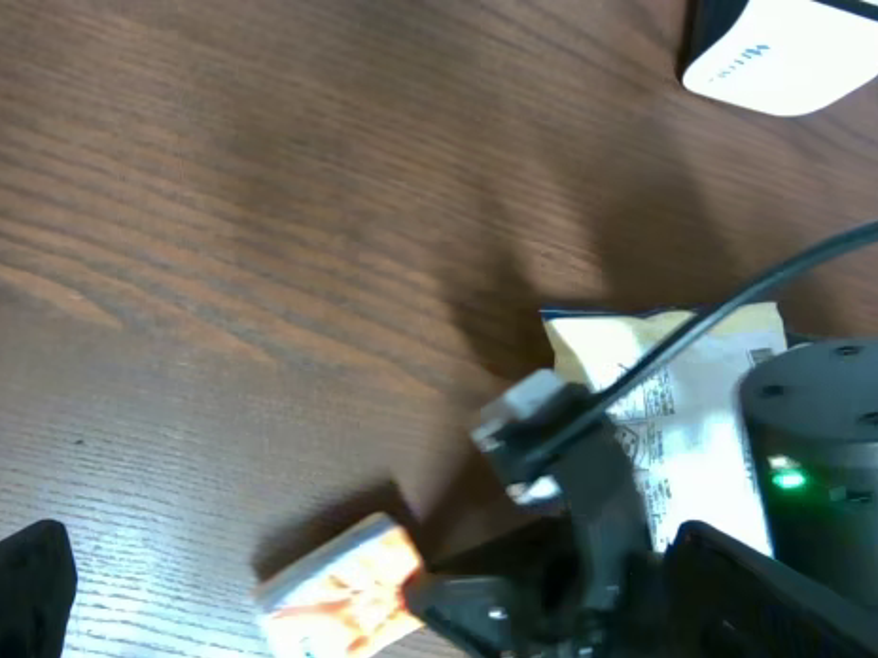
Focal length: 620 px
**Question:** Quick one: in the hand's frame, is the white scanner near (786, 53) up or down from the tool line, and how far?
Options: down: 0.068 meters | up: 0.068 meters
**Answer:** up: 0.068 meters

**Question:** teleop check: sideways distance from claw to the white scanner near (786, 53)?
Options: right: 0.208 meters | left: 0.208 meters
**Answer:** right: 0.208 meters

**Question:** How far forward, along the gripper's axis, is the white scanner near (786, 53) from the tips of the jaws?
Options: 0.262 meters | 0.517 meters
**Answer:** 0.262 meters

